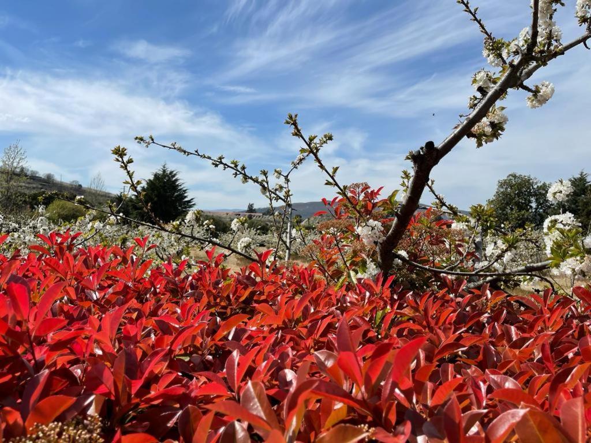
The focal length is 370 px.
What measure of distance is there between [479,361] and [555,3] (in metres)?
2.59

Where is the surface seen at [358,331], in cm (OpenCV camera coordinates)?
(17, 31, 104)

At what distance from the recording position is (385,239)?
2701mm

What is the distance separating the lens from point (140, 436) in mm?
744

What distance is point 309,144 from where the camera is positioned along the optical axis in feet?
8.89

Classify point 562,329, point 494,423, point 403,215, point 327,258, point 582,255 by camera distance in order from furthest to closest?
point 327,258 → point 403,215 → point 582,255 → point 562,329 → point 494,423

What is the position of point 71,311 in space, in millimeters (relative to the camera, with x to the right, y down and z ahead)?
(-903, 365, 1509)

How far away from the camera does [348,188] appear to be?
320 cm

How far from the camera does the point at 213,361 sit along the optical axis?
4.15 feet

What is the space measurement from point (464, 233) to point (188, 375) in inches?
120

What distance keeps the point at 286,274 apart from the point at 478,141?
1.69 meters

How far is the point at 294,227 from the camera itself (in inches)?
217

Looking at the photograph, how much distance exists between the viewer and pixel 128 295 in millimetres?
1883

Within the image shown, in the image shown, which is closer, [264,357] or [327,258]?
[264,357]

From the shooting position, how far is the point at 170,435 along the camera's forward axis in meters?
0.91

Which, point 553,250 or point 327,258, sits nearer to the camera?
point 553,250

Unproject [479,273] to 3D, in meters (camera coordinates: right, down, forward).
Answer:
(1.27, 0.36, 2.56)

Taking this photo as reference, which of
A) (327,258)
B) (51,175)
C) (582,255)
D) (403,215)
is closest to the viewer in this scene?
(582,255)

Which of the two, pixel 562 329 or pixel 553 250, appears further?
pixel 553 250

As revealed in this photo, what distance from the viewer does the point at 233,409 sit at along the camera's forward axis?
68 cm

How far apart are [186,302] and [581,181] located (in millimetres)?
44225

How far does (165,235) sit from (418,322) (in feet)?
18.7

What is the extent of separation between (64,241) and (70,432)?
10.3ft
